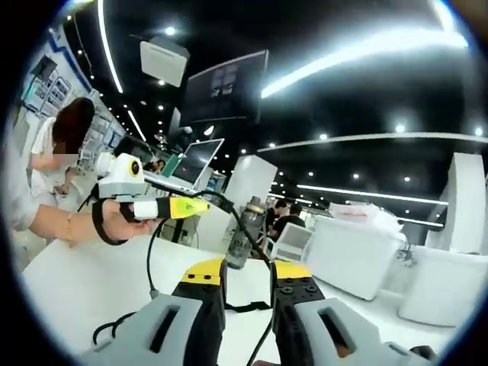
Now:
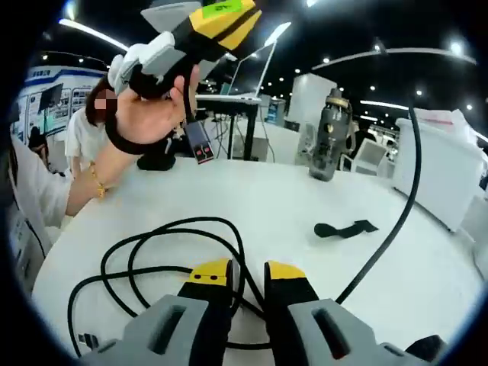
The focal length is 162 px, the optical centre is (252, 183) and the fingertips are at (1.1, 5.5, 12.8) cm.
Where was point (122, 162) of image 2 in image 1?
[93, 236]
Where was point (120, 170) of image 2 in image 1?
[89, 238]
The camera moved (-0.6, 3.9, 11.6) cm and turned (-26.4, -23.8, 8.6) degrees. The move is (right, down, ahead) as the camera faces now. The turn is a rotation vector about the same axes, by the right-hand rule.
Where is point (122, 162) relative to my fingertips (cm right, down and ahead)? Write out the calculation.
Match in image 1: (93, 236)
Lens distortion: too large to triangulate
Depth ≈ 14.7 cm
Right of the camera ≈ -15.8 cm
Down from the camera ≈ -2.6 cm
From the fingertips = (right, down, depth) - fingertips = (-15.8, -2.6, 14.7) - (1.1, 5.5, 12.8) = (-16.9, -8.1, 1.9) cm
Between the fingers? no
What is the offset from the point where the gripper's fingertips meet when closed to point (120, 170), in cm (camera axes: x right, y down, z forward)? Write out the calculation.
Match in image 1: (89, 238)
Lens distortion: too large to triangulate
Depth ≈ 15.6 cm
Right of the camera ≈ -17.0 cm
Down from the camera ≈ -1.6 cm
From the fingertips = (right, down, depth) - fingertips = (-17.0, -1.6, 15.6) - (1.1, 5.5, 12.8) = (-18.1, -7.1, 2.8) cm
Between the fingers? no
